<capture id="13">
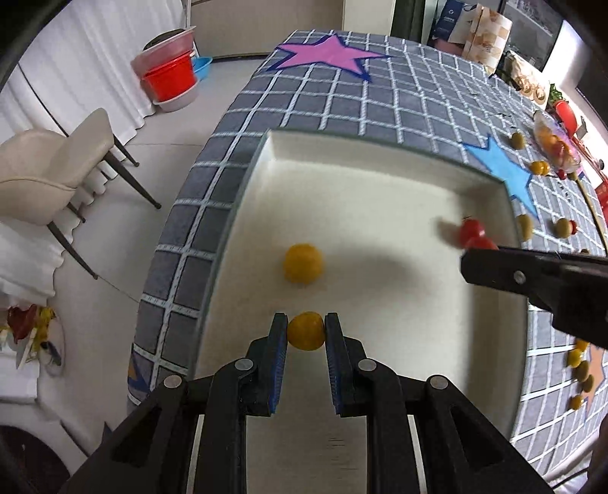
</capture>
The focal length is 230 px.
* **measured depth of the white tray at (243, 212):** 150mm
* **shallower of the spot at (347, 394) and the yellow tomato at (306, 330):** the spot at (347, 394)
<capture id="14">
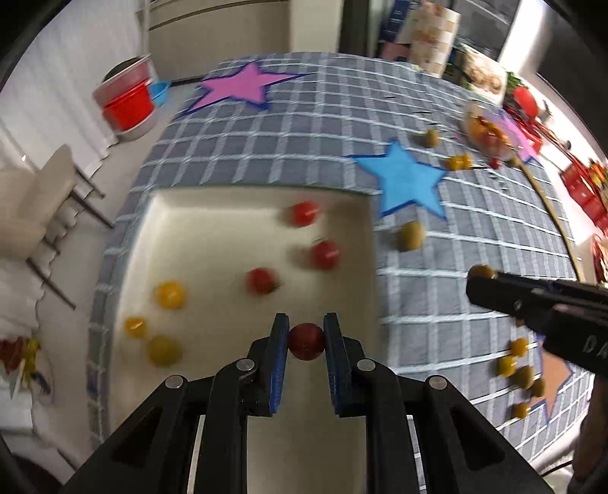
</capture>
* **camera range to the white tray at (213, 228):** 205mm
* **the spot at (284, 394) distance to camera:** 153mm
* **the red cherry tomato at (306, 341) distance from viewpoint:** 106mm
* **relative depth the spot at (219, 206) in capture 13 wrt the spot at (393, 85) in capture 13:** -64mm
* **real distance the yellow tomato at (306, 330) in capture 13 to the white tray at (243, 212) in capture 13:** 87mm
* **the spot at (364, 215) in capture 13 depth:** 165mm
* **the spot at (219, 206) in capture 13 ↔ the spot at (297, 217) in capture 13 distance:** 63mm
